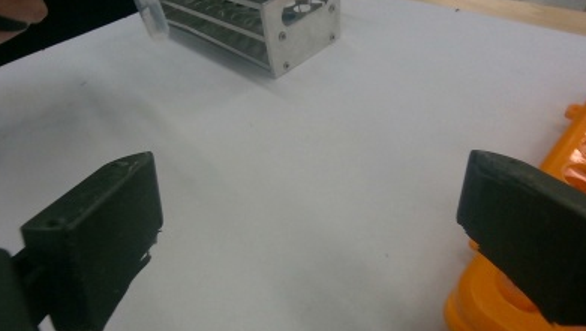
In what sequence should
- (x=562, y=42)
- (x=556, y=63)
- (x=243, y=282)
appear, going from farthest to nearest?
(x=562, y=42), (x=556, y=63), (x=243, y=282)

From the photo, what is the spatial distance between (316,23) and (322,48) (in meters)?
0.030

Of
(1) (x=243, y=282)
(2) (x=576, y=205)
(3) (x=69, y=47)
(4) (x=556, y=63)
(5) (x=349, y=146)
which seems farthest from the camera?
(3) (x=69, y=47)

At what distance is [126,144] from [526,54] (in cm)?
37.2

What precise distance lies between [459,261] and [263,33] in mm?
243

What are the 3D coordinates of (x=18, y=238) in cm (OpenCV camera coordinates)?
(-19.8, 5.3, 22.8)

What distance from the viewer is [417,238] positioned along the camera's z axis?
19.2 centimetres

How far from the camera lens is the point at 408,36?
351 mm

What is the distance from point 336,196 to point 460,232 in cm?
7.7

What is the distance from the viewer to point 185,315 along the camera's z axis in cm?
17.8

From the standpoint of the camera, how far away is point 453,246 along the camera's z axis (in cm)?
18.6

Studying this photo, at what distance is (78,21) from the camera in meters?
0.518

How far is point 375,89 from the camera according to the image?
0.295 metres

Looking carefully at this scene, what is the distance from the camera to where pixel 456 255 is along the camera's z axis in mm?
182

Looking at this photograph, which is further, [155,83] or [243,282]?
[155,83]

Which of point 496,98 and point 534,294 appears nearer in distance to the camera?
point 534,294

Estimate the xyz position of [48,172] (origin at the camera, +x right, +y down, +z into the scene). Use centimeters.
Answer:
(-21.1, 0.6, 27.4)

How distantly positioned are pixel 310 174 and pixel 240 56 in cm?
19.4

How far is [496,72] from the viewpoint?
289mm

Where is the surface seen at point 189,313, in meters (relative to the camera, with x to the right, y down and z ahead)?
(-0.057, 0.082, 0.178)

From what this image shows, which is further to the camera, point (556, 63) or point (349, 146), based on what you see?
point (556, 63)

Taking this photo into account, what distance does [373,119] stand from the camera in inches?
10.57

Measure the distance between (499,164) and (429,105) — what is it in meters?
0.209
